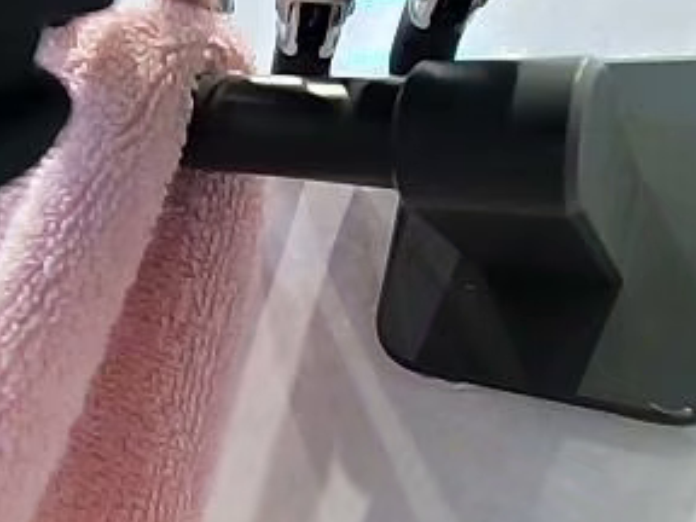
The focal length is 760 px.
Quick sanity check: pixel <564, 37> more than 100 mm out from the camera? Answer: yep
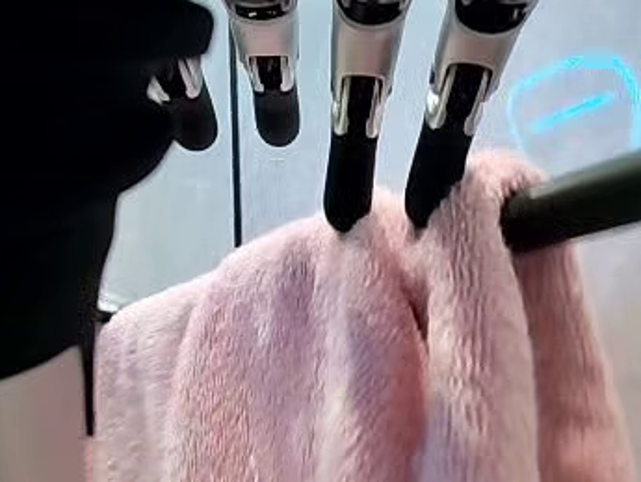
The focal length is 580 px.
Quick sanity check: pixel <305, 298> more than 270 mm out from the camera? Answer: nope
